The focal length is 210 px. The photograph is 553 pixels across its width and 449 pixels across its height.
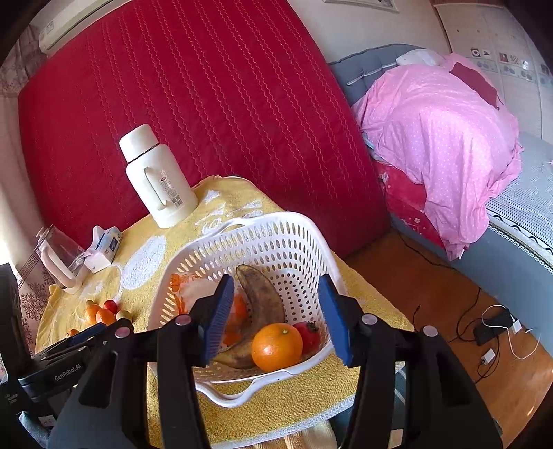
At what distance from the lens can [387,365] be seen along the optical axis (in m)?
0.052

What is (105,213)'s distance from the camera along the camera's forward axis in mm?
757

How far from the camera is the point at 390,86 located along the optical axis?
937 mm

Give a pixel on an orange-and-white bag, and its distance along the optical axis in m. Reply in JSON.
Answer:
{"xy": [193, 290], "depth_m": 0.190}

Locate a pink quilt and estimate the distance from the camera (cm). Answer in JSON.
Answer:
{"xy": [434, 138], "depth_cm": 62.1}

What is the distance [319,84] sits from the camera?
0.867 m

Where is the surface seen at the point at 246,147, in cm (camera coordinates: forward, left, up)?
(86.8, 11.5, 34.2)

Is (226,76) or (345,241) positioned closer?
(226,76)

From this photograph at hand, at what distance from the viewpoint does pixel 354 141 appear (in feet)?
3.175

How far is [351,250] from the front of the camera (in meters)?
1.123

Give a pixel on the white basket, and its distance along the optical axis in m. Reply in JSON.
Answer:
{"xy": [277, 238], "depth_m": 0.233}

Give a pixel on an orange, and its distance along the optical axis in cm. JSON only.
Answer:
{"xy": [277, 347], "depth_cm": 12.9}

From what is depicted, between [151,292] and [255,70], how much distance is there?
3.183 feet

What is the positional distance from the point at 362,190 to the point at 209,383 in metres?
1.104

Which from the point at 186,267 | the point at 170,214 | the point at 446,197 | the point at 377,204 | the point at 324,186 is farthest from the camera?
the point at 377,204

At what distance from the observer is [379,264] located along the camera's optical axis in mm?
1014

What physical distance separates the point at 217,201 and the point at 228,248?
0.257 metres

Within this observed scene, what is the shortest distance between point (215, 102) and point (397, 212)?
1.062 metres

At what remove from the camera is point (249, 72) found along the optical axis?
0.784m

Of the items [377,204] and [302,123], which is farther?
[377,204]

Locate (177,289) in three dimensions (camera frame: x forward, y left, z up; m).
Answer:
(0.195, 0.098, -0.065)

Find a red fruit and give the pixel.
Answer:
[307, 336]
